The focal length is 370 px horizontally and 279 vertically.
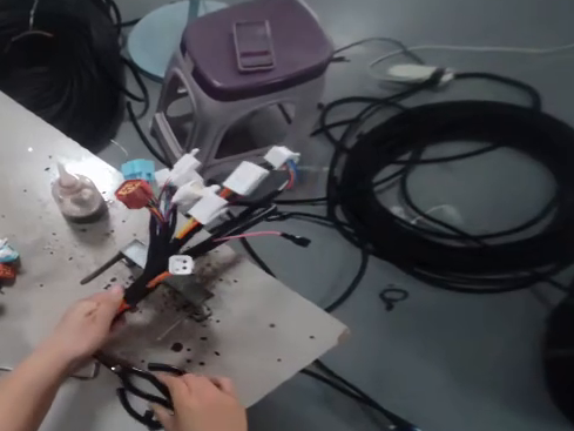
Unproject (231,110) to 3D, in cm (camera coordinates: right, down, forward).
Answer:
(-14.1, -34.6, 106.0)

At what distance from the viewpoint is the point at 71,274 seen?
44.5cm

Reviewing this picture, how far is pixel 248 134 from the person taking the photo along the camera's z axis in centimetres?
160.3

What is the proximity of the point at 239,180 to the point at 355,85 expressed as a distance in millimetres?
1471

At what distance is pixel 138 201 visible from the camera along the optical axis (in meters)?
0.333

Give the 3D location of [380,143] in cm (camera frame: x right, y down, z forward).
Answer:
(24.9, -28.6, 156.1)

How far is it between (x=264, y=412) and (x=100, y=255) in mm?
1077

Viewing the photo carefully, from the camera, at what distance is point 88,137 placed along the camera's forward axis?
1.209 meters

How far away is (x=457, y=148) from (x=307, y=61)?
764mm

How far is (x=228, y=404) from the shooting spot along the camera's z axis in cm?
37.6

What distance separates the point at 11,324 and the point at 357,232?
1.199 meters

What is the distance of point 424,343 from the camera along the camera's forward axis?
4.601 ft

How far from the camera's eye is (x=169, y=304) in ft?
1.539

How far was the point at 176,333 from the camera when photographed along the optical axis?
45.3 centimetres

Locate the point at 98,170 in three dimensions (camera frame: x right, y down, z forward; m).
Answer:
(-0.254, -0.100, 0.522)

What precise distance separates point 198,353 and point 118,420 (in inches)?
6.05

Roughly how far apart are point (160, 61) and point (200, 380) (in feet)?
5.236

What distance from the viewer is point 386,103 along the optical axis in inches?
65.31
